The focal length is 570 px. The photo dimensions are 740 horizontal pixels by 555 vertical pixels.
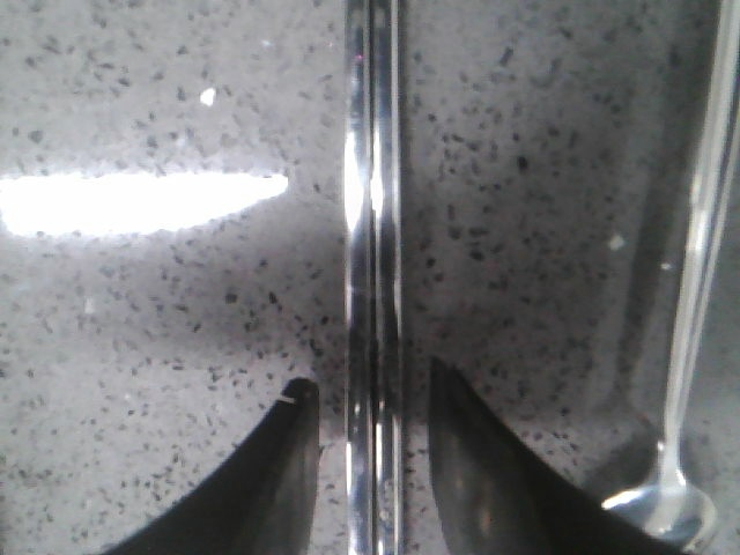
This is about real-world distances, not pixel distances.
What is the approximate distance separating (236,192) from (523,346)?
0.07 metres

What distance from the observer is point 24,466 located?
136 millimetres

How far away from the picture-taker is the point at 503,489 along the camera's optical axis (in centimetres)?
7.4

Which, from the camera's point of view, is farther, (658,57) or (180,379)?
(180,379)

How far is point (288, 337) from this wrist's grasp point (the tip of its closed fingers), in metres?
0.03

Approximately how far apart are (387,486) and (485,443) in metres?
0.06

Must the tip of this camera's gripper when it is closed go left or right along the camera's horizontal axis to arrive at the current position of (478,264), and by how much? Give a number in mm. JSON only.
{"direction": "right", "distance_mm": 21}

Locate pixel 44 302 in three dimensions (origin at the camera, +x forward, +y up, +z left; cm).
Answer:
(12.2, -0.8, 6.8)

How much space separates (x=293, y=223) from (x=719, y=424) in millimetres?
112

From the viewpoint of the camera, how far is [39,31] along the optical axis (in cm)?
10.5

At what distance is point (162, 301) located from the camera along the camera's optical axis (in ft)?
0.40

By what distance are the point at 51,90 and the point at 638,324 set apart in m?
0.13

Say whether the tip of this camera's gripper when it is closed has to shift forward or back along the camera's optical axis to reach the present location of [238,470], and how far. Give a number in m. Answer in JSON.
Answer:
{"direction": "back", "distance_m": 0.037}

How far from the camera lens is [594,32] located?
0.350ft

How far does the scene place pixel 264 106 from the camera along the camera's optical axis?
0.11 m

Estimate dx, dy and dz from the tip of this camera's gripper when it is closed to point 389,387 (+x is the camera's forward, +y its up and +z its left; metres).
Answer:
(0.014, 0.004, -0.002)

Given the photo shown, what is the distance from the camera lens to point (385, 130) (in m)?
0.11

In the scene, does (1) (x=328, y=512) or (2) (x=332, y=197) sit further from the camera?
(1) (x=328, y=512)

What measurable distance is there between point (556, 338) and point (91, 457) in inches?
4.39

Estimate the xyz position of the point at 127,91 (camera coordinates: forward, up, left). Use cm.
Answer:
(10.8, 3.2, 4.5)

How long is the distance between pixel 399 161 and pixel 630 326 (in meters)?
0.06

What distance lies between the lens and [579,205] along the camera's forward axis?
0.12 metres

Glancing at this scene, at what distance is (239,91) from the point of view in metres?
0.11

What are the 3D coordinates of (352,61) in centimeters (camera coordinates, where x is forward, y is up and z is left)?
(10.7, 3.8, 0.3)

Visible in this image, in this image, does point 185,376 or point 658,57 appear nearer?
point 658,57
